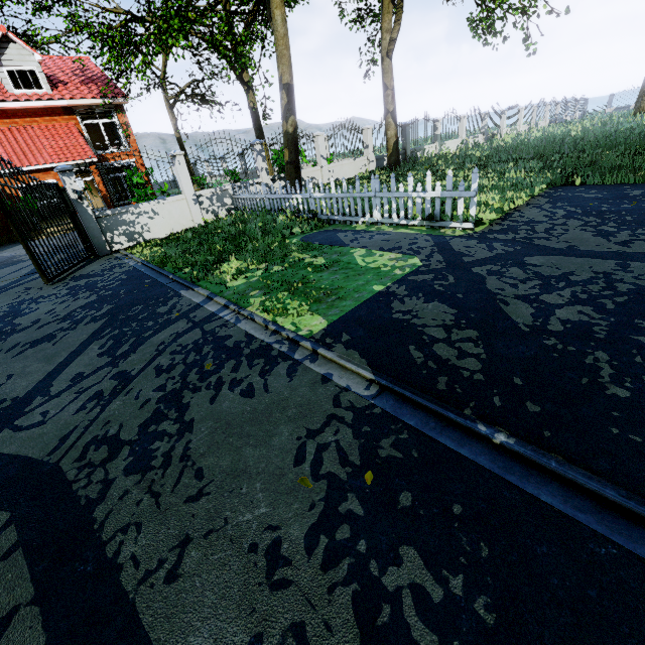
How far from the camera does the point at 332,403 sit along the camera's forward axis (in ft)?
9.41

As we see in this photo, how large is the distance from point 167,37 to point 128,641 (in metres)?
16.7

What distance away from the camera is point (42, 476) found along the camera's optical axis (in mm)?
2596

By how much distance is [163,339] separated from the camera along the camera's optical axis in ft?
14.6

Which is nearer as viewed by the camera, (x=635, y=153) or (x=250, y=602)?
(x=250, y=602)

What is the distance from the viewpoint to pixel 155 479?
7.92ft

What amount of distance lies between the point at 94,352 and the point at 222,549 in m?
3.67

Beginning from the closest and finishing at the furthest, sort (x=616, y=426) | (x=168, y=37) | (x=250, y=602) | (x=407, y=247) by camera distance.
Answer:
(x=250, y=602) < (x=616, y=426) < (x=407, y=247) < (x=168, y=37)

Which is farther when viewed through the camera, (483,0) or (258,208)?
(483,0)

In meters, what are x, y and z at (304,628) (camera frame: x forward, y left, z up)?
(1.54, 0.08, -1.46)

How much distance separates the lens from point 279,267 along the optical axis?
6.34 metres

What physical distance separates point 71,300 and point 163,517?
6275 millimetres

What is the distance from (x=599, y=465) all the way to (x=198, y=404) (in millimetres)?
3127

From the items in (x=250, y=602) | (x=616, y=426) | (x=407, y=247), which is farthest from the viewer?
(x=407, y=247)

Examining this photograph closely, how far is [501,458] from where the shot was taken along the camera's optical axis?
86.0 inches

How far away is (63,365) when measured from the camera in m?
4.20

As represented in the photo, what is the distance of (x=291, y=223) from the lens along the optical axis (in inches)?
370

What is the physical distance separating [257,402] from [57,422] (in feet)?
6.61

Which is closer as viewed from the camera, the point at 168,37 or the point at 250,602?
the point at 250,602

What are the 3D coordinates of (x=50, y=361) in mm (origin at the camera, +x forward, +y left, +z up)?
(4348, 3662, -523)

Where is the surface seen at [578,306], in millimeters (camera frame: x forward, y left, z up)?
(3441, -2737, 167)

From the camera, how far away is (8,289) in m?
8.12

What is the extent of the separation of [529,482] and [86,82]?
93.2 feet
